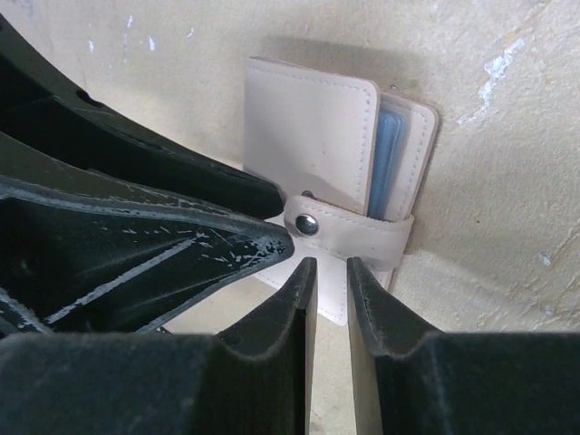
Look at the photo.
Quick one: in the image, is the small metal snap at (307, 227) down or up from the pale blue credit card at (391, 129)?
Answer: Down
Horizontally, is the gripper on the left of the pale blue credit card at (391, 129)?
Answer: Yes
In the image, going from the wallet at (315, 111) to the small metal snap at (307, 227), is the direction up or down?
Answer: Down
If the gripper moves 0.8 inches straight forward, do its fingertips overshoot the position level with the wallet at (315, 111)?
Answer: No
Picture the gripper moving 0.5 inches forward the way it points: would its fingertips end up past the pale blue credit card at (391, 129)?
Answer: No
